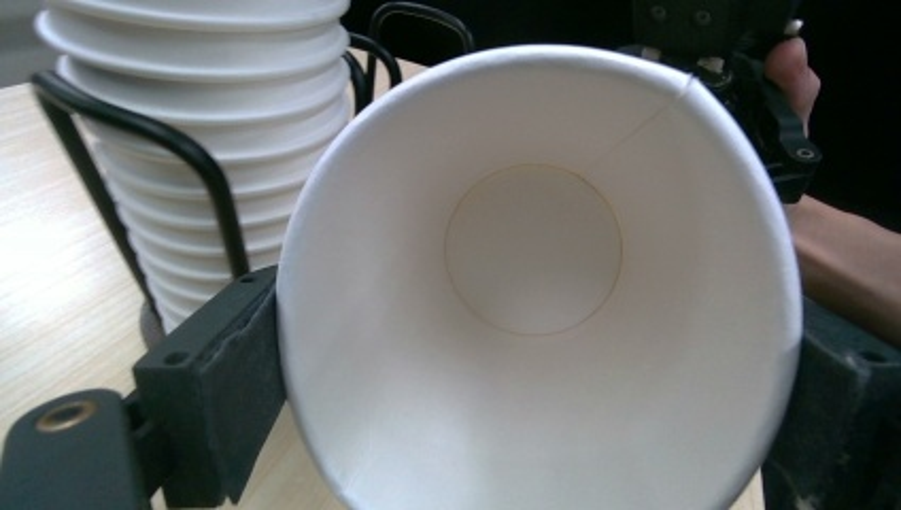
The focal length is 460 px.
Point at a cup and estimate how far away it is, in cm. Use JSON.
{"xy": [532, 277], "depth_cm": 10.7}
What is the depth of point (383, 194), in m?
0.081
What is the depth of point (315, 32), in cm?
13.8
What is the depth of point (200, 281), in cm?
16.9
